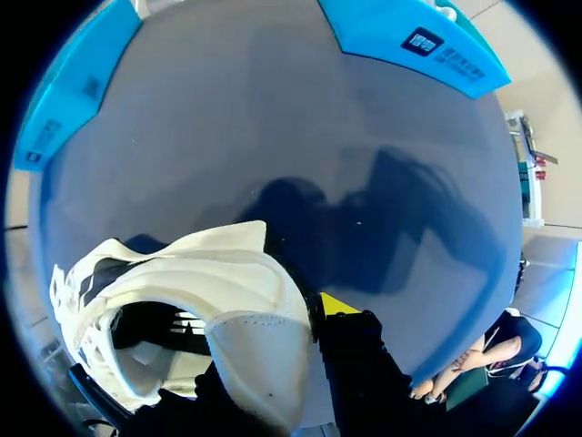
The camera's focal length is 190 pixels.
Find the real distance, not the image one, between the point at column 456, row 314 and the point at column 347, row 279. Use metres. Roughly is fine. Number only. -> 0.28
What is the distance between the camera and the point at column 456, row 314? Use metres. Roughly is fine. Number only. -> 0.26
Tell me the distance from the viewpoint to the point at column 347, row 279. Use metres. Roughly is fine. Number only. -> 0.21
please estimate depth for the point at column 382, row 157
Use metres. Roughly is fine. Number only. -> 0.21
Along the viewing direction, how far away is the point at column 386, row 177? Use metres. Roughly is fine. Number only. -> 0.21
